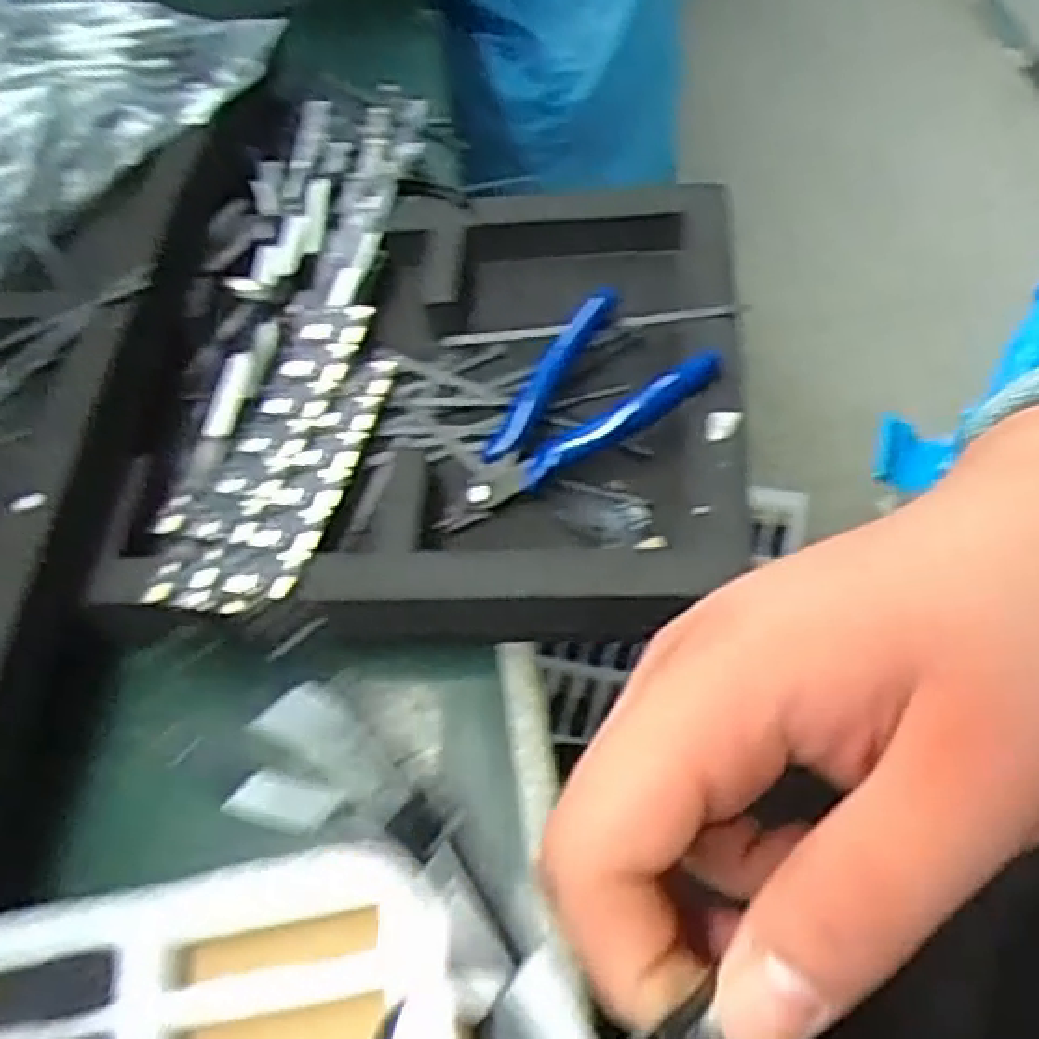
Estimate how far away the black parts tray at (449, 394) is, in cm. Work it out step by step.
Opposite edges: (101, 545), (752, 545)
Physical span ≈ 26.7 cm
Apparent span = 752 - 101 = 651 px
Focal length ≈ 1060 px
Depth = focal length × physical span / apparent span = 1060 × 26.7 / 651 = 43.5 cm
